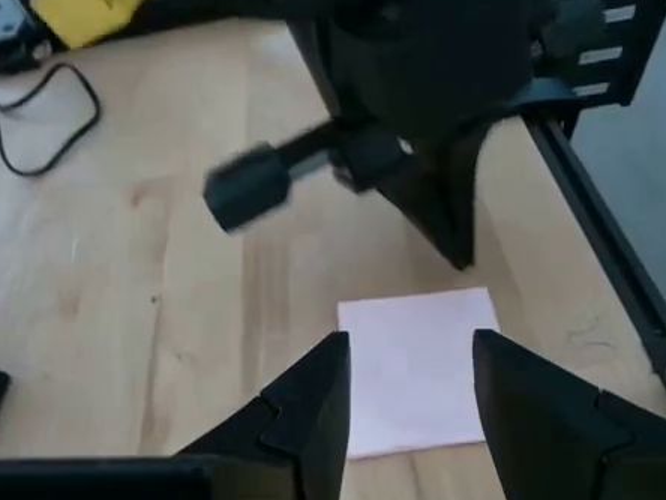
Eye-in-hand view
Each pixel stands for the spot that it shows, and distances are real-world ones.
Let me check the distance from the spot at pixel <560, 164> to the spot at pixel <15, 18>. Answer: They're about 0.505 m apart.
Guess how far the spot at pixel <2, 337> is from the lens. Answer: Roughly 0.277 m from the viewpoint.
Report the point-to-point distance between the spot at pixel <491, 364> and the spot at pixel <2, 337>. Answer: Roughly 0.285 m in a straight line.
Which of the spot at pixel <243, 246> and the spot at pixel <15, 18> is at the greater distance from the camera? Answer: The spot at pixel <15, 18> is further away.
